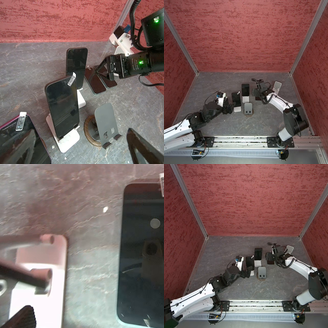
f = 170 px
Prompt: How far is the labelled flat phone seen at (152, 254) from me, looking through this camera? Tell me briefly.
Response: Close to 180 mm.

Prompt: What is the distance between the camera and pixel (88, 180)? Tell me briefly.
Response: Around 221 mm.

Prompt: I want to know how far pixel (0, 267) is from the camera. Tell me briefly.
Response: 126 mm from the camera.

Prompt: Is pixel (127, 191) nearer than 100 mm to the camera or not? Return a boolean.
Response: false

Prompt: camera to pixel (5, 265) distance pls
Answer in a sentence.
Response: It's 131 mm away.

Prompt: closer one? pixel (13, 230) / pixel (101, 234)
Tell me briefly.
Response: Closer: pixel (101, 234)

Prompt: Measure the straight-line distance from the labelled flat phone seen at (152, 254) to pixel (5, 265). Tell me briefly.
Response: Around 135 mm.

